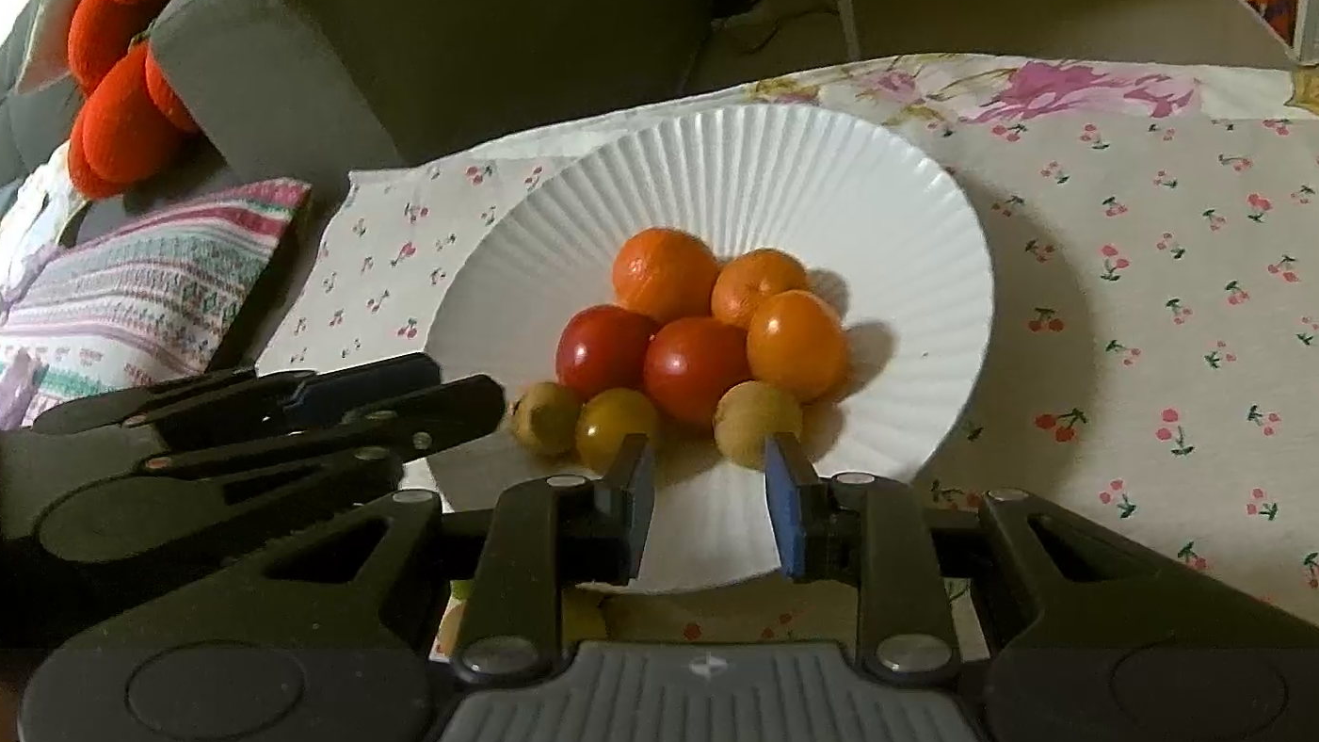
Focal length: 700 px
With respect to the image's vertical axis, is the white ribbed plate at (886, 231) displaced down or up from the yellow-green round fruit at (755, 410)?
up

I need the yellow-green round fruit at (755, 410) at the striped knitted cushion at (137, 307). Do I move it left or right in the picture?
left

which way should the white ribbed plate at (886, 231) move sideways to be horizontally centered in the image? one word please.
left

Quick check: is the orange tomato at (796, 346) too wide for fingers that open to 2.8 in? Write 1 for yes and 0 for no.
0

